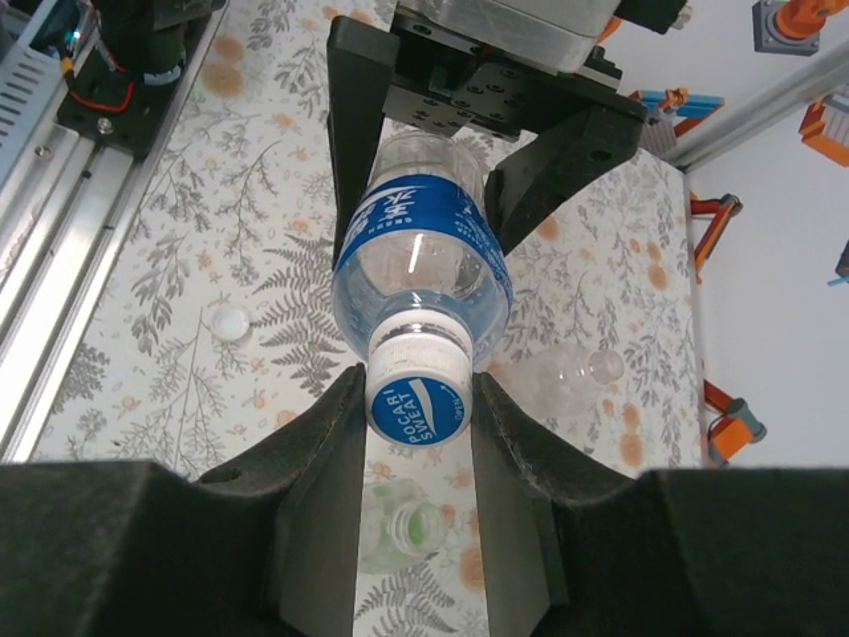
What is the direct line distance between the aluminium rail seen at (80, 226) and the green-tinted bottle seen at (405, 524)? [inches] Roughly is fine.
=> I get 14in.
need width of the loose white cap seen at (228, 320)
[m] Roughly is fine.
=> Maybe 0.03m.
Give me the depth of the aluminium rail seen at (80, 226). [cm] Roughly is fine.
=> About 41cm.
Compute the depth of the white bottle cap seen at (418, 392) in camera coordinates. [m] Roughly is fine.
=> Close to 0.13m.
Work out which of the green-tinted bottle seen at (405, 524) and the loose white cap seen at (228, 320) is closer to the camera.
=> Looks like the green-tinted bottle.
